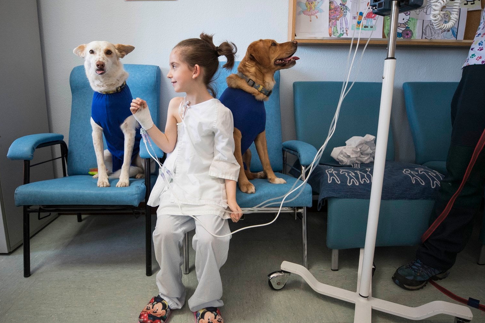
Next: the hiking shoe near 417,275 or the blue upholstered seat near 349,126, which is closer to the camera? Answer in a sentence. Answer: Between the hiking shoe near 417,275 and the blue upholstered seat near 349,126, the one that comes first in depth is the hiking shoe.
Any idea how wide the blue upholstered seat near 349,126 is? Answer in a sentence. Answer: Measured across, the blue upholstered seat near 349,126 comes to 0.49 metres.
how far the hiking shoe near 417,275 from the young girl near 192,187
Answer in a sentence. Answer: The direct distance between the hiking shoe near 417,275 and the young girl near 192,187 works out to 0.99 metres.
